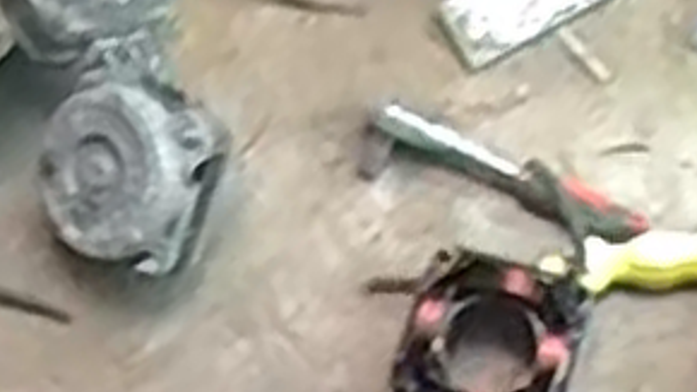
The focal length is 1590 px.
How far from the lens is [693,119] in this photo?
783mm

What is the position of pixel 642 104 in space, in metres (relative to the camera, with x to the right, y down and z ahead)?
(0.148, -0.046, 0.790)

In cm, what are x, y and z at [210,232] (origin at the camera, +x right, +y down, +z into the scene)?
(-6.4, 1.7, 76.2)

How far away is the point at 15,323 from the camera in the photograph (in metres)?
0.805

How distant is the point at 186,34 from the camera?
2.694ft

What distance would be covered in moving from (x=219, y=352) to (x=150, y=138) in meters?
0.115

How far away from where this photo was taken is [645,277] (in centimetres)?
74.9

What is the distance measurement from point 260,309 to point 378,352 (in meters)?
0.061

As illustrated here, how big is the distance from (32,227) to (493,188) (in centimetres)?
22.7

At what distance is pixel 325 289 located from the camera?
31.17 inches

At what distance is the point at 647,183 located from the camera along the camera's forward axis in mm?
774

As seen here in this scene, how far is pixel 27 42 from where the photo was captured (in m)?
0.761

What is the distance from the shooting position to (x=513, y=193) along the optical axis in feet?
2.573

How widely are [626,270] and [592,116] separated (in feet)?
0.282

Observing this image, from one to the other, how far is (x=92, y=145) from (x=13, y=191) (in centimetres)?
8.0

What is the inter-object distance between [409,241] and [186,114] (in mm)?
130

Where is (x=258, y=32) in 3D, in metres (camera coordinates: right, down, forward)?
(-0.046, -0.084, 0.823)

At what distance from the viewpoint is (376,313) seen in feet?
2.585
